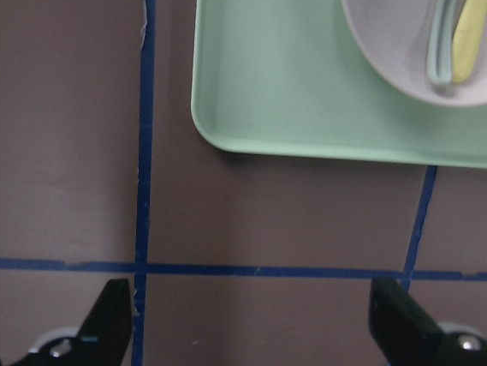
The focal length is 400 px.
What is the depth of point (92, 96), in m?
0.294
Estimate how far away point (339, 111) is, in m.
0.315
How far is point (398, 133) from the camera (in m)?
0.325
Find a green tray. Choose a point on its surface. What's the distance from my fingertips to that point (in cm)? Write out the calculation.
Where the fingertips would meet: pixel (248, 290), depth ≈ 15.9 cm
Green tray: pixel (286, 85), depth ≈ 30.5 cm
Ahead = object depth − fingertip depth = 30.5 − 15.9 = 14.6 cm
Right of the fingertips ≈ 3.9 cm
Down from the fingertips ≈ -12.1 cm
Total distance = √(ahead² + right² + down²) = √(14.6² + 3.9² + (-12.1)²) = 19.4 cm
